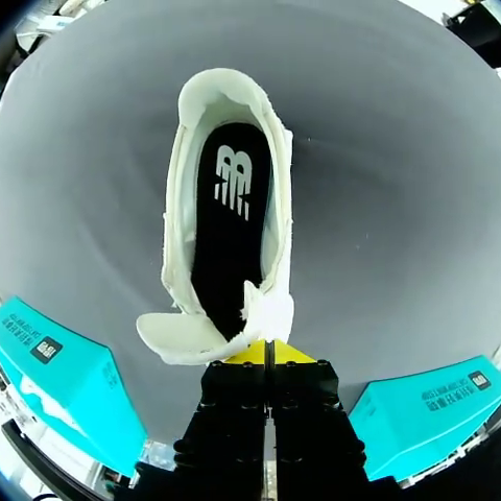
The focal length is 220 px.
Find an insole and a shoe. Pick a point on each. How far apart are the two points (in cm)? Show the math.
Insole: pixel (236, 162), depth ~ 16.0 cm
Shoe: pixel (227, 218), depth ~ 17.5 cm
Gap across the image ~ 4.4 cm
Depth gap = 17.5 - 16.0 = 1.5 cm
Straight-line distance = sqrt(gap across the image**2 + depth gap**2) = sqrt(4.4**2 + 1.5**2) = 4.6 cm
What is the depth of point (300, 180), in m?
0.20
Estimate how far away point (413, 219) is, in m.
0.22
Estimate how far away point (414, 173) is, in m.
0.20
